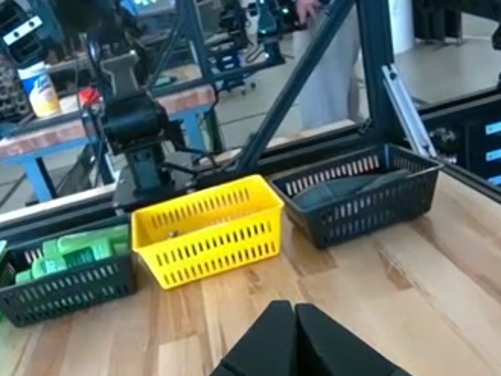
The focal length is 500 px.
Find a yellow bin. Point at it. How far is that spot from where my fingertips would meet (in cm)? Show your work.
Where the fingertips would meet: pixel (292, 334), depth ~ 11.0 cm
Yellow bin: pixel (204, 233), depth ~ 47.8 cm
Ahead = object depth - fingertip depth = 47.8 - 11.0 = 36.8 cm
Right of the fingertips ~ -5.1 cm
Down from the fingertips ~ -3.3 cm
Straight-line distance = sqrt(ahead**2 + right**2 + down**2) = sqrt(36.8**2 + (-5.1)**2 + (-3.3)**2) = 37.3 cm
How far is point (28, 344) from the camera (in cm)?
47.7
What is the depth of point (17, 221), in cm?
78.5
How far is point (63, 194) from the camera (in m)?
1.916
